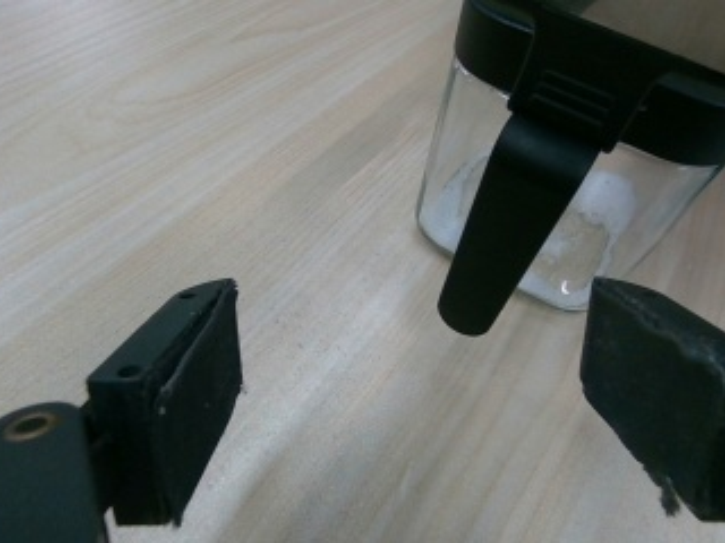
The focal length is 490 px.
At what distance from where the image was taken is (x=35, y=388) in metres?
0.130

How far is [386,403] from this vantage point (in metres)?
0.138

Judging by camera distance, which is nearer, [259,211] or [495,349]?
[495,349]

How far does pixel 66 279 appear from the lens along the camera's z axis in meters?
0.151

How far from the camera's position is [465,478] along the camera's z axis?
0.420ft

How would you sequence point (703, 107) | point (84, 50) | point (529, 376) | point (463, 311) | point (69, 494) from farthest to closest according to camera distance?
point (84, 50) → point (529, 376) → point (463, 311) → point (703, 107) → point (69, 494)

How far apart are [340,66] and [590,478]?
20.3 centimetres

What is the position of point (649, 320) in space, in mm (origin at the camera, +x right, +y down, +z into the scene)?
(47, 8, 78)

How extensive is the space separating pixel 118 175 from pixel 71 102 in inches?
2.00

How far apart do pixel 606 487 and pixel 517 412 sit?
29mm

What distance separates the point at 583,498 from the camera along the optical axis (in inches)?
5.01

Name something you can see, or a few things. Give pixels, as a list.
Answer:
- jar [563,216]

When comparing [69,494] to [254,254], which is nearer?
[69,494]

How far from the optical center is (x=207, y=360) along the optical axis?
80 millimetres

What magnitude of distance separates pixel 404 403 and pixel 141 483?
0.084 meters

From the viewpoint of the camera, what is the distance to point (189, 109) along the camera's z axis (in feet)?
0.678

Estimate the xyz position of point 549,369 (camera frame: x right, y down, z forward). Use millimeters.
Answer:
(57, 30, 149)

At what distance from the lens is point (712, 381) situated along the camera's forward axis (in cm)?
6.5
